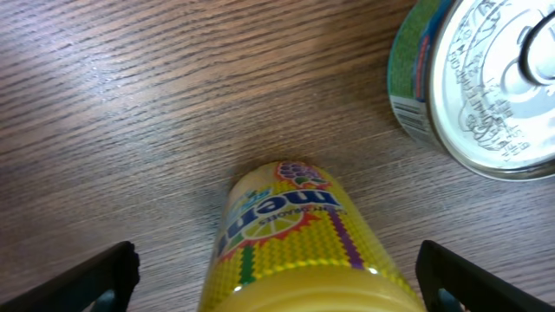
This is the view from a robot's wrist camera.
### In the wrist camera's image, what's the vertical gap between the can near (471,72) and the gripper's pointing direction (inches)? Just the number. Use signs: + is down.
-2

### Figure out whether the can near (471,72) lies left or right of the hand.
right

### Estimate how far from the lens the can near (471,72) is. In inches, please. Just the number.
3

